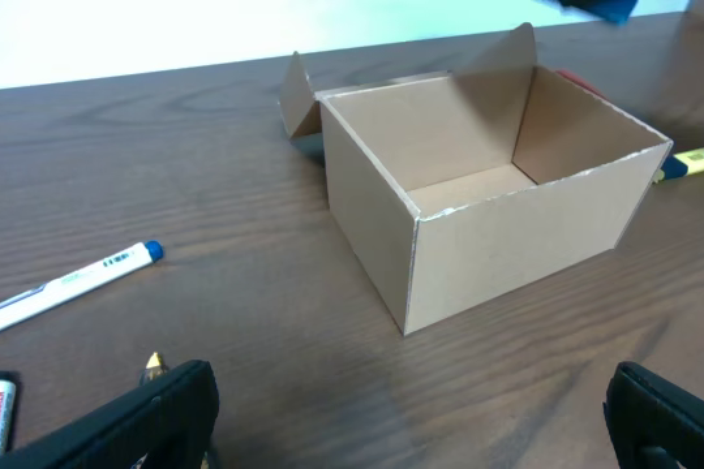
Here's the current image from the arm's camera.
> Depth reading at the cardboard box at (490, 164)? Use a full sentence.
The cardboard box at (490, 164) appears at a camera distance of 40.7 cm.
> Distance between end-effector fingertips and the marker at (68, 287)? Use a full sentence.
The separation between the fingertips and the marker at (68, 287) measures 27.3 cm.
> How far must I push the gripper forward so the fingertips line up with the yellow highlighter at (694, 162)? Use a full sentence.
The remaining forward travel before the fingers are even with the yellow highlighter at (694, 162) is 33.4 cm.
> sideways offset the yellow highlighter at (694, 162) vs gripper
Use a full sentence.
Relative to the jaws, the side-to-side position of the yellow highlighter at (694, 162) is 28.3 cm right.
> need to line the fingers up with the cardboard box at (490, 164), which way, left or right? Use a full sentence.
In the photo, the cardboard box at (490, 164) is found to the right of the gripper.
